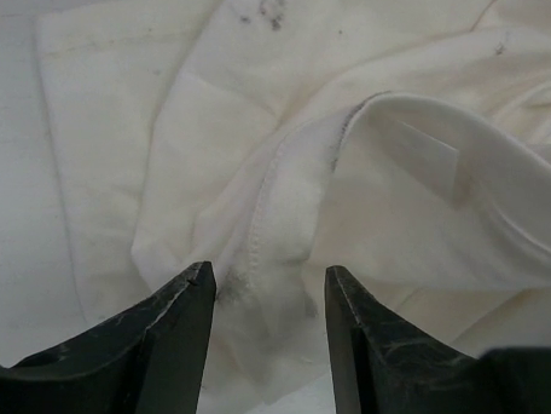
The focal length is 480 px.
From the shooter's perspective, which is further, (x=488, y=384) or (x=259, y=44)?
(x=259, y=44)

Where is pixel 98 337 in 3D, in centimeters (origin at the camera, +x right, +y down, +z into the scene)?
(-3.3, 2.4, 8.9)

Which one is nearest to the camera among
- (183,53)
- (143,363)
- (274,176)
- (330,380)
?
(143,363)

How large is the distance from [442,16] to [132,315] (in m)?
0.201

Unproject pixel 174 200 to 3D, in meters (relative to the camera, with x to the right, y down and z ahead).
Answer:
(-0.050, -0.003, 0.237)

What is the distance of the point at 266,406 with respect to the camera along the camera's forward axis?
0.827 feet

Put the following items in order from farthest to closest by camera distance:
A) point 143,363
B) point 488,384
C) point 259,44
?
point 259,44
point 143,363
point 488,384

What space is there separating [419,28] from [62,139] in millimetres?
180

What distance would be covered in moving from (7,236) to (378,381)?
22.0 centimetres

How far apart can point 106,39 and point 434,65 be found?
6.09 inches

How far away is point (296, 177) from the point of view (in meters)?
0.150

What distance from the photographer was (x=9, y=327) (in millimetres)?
234

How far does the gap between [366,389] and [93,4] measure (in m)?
0.230

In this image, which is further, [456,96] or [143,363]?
[456,96]

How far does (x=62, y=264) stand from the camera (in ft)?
0.780

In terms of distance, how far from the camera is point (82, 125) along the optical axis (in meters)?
0.233

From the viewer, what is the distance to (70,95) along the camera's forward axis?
23.1cm

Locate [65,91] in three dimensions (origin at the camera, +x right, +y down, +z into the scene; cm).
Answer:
(-10.0, -5.5, 23.0)

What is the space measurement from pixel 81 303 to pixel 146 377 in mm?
167

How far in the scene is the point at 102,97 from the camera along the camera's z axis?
0.234 m

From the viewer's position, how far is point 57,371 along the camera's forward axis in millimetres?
68

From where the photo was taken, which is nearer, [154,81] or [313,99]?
[313,99]

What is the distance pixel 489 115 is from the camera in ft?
0.761
